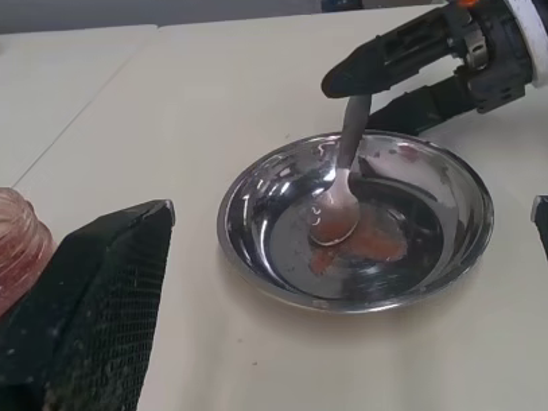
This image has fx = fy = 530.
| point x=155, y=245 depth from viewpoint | 3.6 inches |
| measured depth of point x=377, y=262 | 11.0 inches |
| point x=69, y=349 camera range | 2.5 inches |
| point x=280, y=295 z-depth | 9.7 inches |
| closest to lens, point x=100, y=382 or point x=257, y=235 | Point x=100, y=382 |
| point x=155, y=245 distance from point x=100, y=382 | 1.0 inches |
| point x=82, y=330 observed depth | 2.6 inches |
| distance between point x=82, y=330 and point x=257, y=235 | 9.1 inches |
